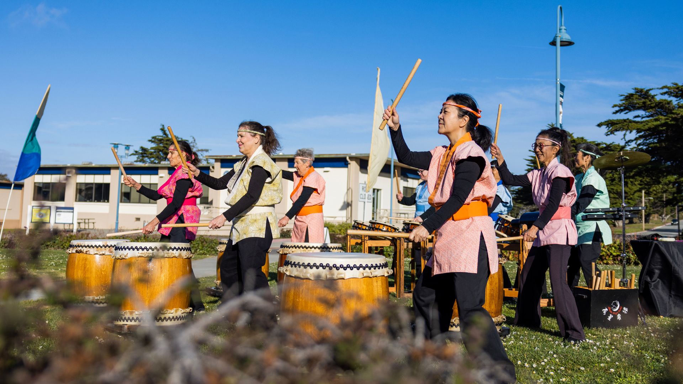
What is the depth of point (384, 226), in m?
7.414
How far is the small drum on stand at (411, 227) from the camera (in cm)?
704.3
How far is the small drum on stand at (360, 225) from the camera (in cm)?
793.4
